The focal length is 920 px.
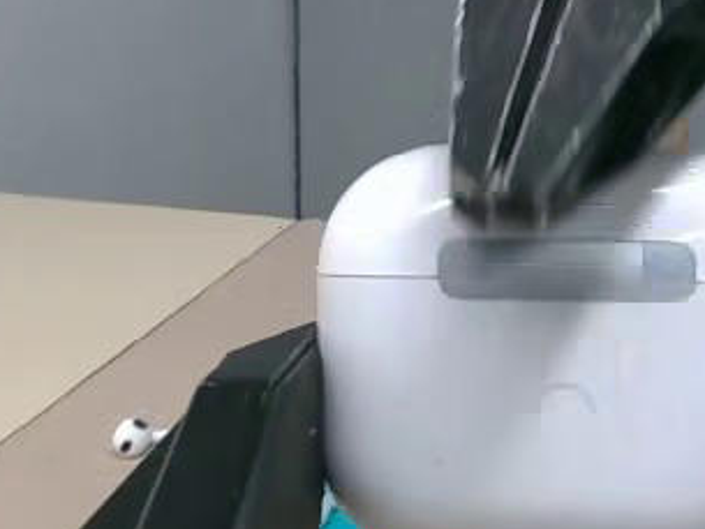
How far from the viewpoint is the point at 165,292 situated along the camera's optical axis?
0.621 m

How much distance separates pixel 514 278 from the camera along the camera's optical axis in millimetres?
86

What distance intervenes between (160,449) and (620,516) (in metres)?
0.044

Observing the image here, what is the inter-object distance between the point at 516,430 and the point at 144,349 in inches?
18.34

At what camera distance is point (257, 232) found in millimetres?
733

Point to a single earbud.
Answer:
(139, 435)

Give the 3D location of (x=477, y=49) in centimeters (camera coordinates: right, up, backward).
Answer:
(1.0, 1.7, -7.4)

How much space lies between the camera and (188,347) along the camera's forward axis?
1.759 ft

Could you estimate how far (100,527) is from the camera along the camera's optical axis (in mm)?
68

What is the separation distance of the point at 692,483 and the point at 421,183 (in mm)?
39

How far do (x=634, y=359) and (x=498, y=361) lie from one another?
13 millimetres

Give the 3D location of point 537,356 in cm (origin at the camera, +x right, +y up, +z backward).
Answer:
(1.8, -0.9, -8.6)

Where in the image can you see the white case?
[562, 356]

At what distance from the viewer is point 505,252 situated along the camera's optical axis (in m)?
0.086

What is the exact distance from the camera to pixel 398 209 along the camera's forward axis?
0.292ft

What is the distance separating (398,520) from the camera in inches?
3.58
